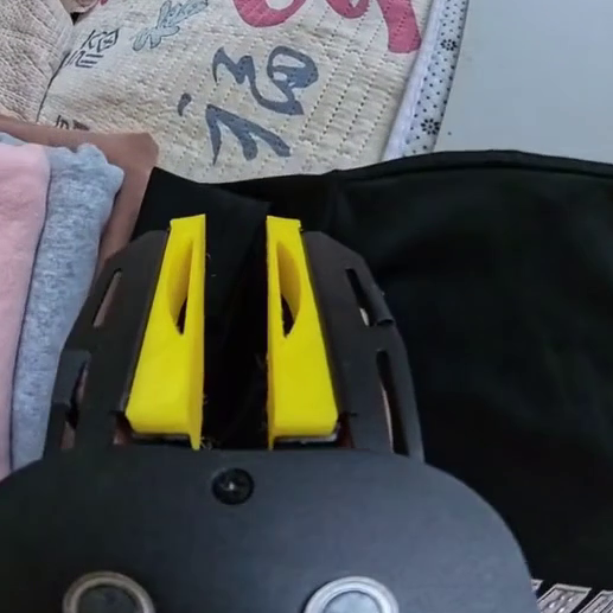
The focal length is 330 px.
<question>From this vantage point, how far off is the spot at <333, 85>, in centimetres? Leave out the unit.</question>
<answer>23.0</answer>
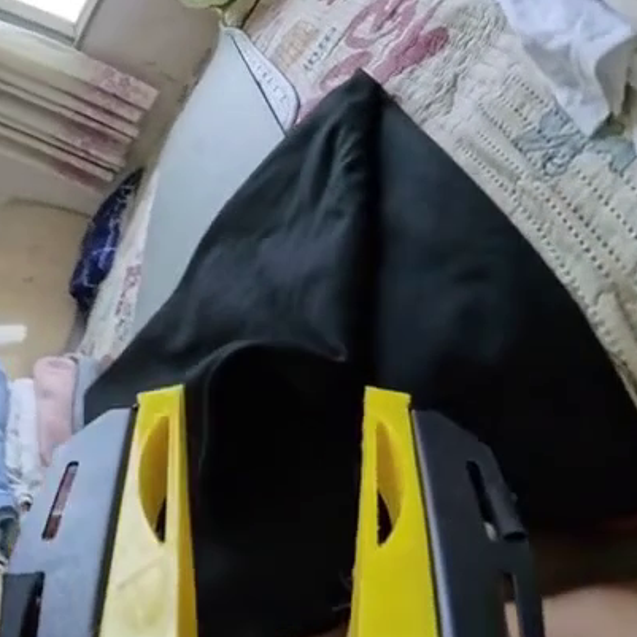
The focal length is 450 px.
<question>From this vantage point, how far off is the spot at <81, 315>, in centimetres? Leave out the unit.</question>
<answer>209.4</answer>
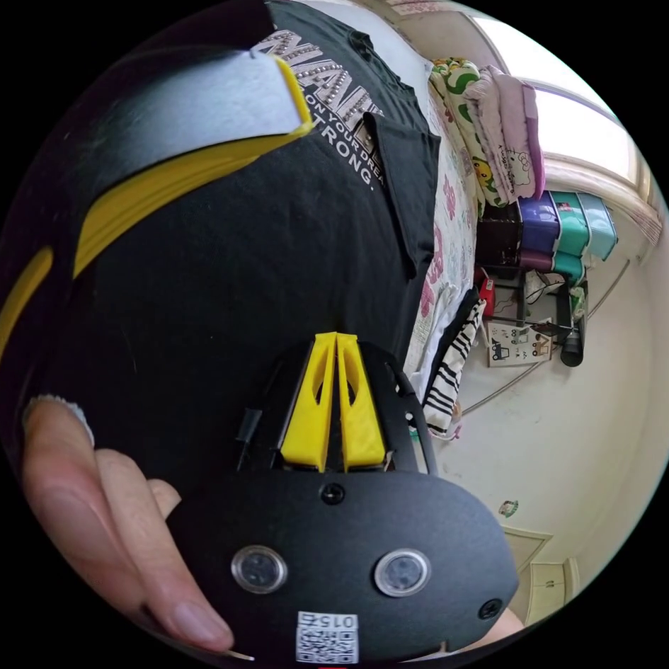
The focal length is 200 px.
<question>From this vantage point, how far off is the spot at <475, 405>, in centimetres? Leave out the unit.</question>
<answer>169.6</answer>
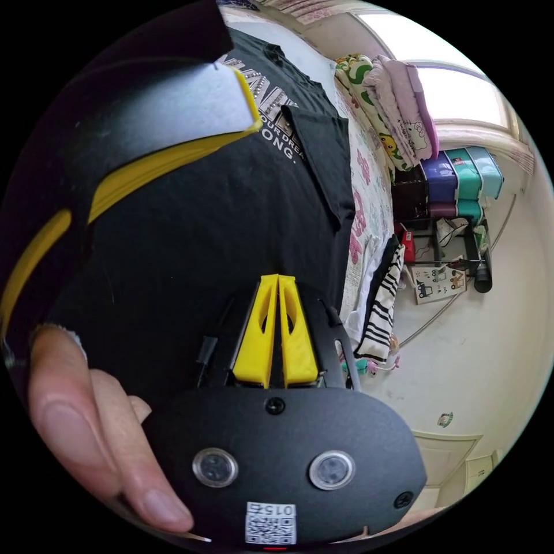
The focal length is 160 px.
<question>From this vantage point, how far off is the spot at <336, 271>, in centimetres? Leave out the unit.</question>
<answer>35.8</answer>
